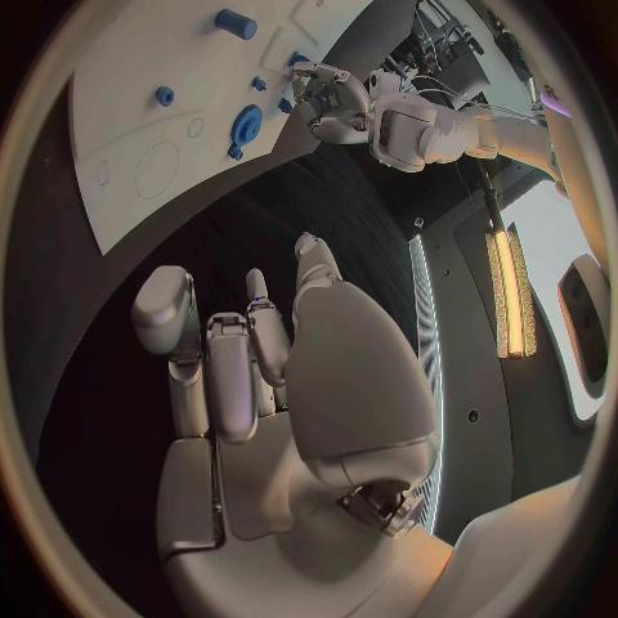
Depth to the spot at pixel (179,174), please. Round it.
Approx. 7in.
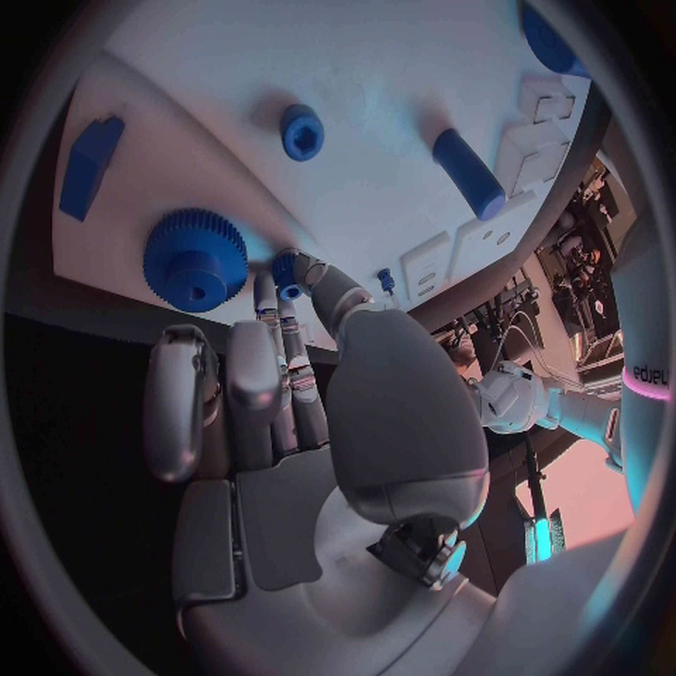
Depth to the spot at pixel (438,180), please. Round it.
Approx. 3in.
